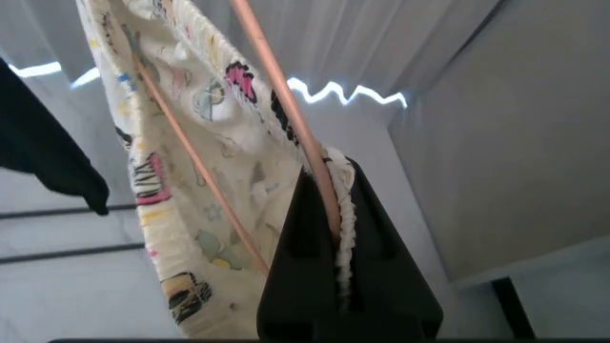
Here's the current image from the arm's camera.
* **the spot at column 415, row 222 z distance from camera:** 52.3 in.
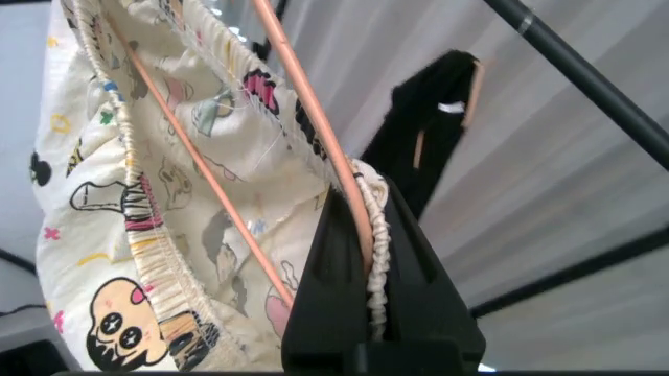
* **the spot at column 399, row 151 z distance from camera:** 23.1 in.
